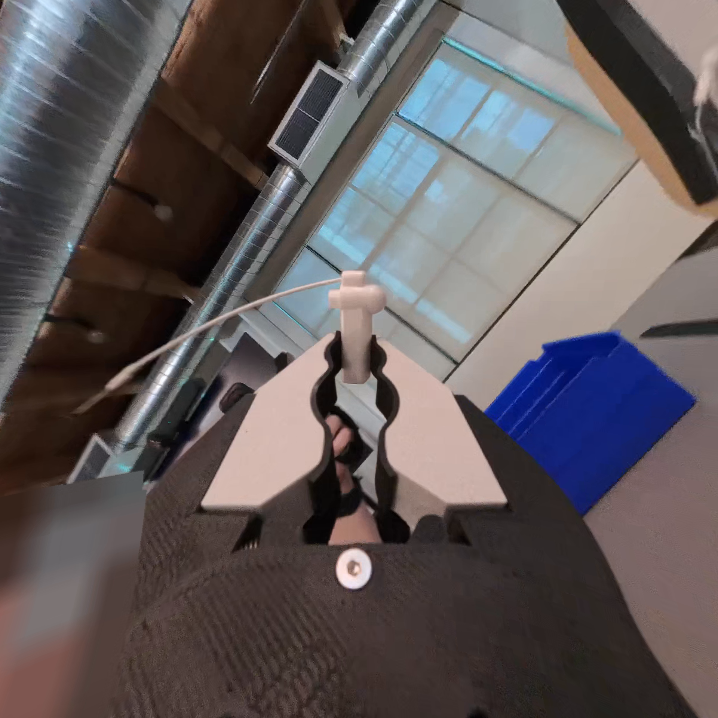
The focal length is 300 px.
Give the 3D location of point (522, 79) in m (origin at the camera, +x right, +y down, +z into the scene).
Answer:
(1.401, -2.396, 2.579)

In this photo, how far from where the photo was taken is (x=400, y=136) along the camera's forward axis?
2.953 m

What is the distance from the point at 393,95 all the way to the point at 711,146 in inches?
140.15

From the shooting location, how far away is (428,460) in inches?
2.87

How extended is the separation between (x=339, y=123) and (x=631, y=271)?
8.447 feet

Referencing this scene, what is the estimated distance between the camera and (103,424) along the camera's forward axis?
3550mm

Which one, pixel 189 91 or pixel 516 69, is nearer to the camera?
pixel 189 91

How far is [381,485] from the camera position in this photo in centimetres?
7.6

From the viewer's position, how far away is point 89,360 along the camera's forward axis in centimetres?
290.4

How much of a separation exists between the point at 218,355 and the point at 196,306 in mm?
935

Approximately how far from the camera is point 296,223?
10.424 ft

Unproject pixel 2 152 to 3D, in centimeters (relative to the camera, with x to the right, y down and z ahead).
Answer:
(-140.5, -81.5, 118.5)

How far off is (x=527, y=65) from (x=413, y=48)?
1.039 m

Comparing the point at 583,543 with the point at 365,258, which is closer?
the point at 583,543

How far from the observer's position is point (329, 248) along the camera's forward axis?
320.2 centimetres

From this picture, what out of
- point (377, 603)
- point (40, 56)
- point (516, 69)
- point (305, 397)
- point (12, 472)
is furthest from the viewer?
point (12, 472)

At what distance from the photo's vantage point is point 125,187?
220.0 centimetres

